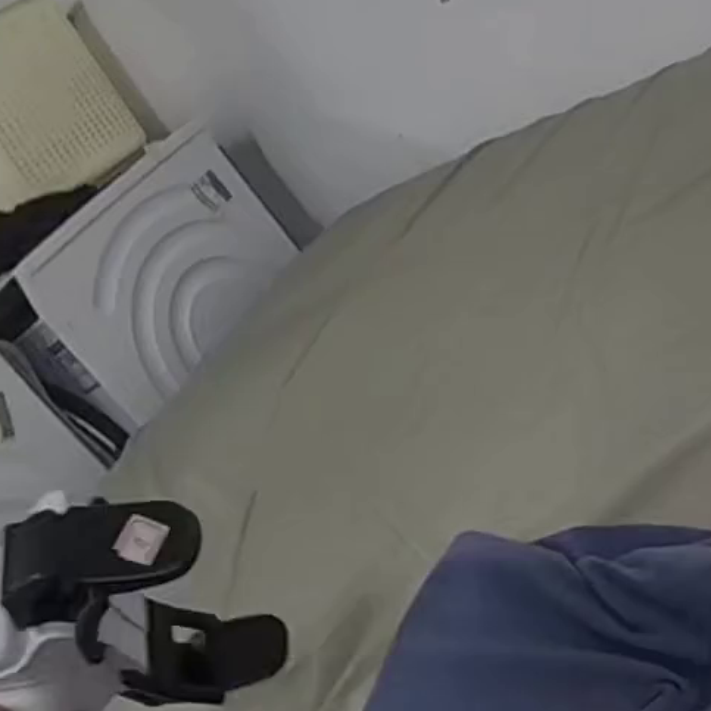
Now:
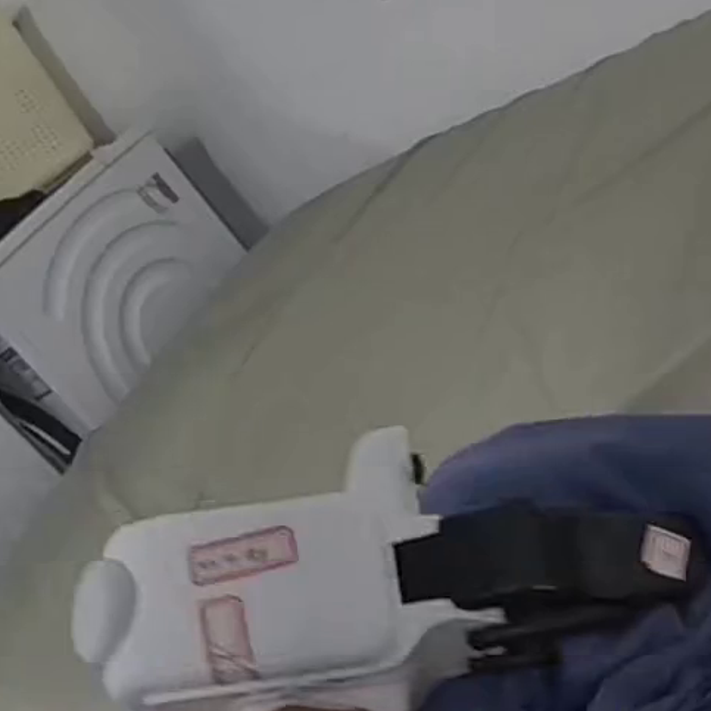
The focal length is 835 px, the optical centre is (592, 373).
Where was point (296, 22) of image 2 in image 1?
[354, 23]
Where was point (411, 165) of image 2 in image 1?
[468, 170]
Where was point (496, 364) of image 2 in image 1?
[560, 379]
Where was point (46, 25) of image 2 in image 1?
[100, 20]
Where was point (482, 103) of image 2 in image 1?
[540, 109]
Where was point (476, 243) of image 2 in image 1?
[537, 253]
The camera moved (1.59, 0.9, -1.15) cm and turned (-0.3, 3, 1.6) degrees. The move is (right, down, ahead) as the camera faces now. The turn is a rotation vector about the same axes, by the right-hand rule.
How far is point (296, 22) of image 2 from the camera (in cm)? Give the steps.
Same point in image 1: (354, 23)
Lens distortion: too large to triangulate
Depth ≈ 144.4 cm
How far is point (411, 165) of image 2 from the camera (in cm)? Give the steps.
Same point in image 1: (468, 170)
Lens distortion: too large to triangulate
Depth ≈ 133.7 cm
